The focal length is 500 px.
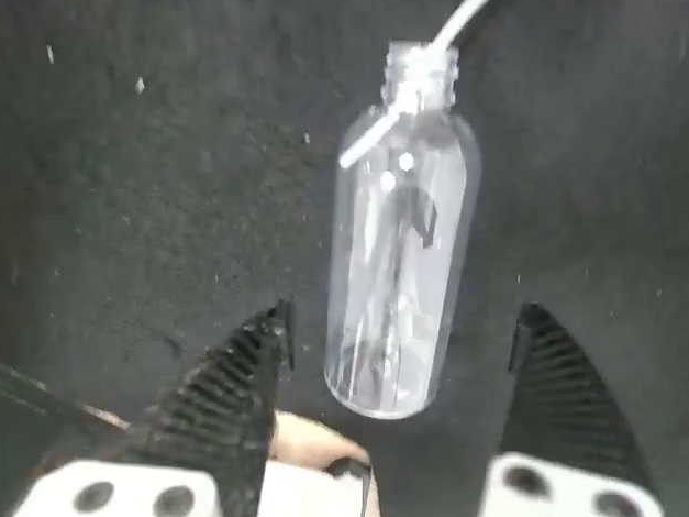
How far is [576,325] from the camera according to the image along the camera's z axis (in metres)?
0.190

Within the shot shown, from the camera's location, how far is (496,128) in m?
0.159

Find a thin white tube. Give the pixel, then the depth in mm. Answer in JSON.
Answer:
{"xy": [460, 20], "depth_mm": 145}

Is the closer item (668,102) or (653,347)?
(668,102)

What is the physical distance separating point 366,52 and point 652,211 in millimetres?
109

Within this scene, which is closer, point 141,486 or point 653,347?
point 141,486

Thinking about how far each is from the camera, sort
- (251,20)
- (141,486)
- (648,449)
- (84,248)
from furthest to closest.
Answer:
(648,449)
(84,248)
(251,20)
(141,486)

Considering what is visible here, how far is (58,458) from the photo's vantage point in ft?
0.769

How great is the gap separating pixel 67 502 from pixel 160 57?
12.9 cm

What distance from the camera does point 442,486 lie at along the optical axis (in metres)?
0.234

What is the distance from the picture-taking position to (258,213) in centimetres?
17.6

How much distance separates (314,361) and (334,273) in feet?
0.143

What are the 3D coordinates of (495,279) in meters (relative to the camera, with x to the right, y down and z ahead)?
(0.055, 0.008, 0.184)

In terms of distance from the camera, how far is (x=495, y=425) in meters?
0.215

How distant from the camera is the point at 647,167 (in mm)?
163

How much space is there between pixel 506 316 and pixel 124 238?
14.6cm

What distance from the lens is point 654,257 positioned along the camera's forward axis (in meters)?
0.176

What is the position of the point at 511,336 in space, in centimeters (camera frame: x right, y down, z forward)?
(6.5, 3.0, 19.5)

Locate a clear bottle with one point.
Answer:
(399, 246)
